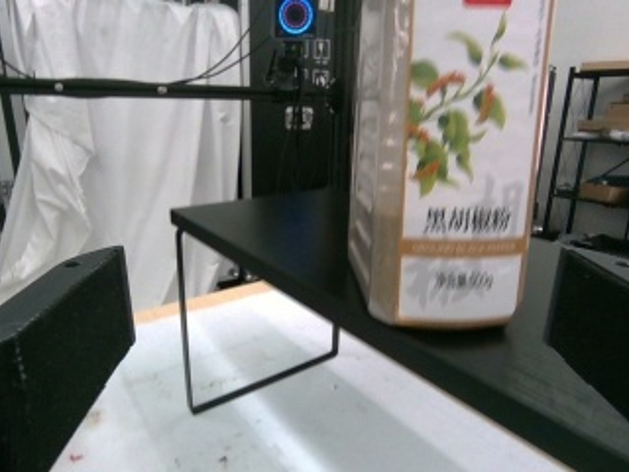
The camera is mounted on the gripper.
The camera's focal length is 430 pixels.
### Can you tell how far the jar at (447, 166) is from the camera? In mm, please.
173 mm

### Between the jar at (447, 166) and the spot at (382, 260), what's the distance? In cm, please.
4.9 cm

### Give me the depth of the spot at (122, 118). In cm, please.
171.2 cm

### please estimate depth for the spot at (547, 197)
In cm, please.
303.3 cm

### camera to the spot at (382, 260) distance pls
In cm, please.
19.1 cm

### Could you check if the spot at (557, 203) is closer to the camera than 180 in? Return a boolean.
true

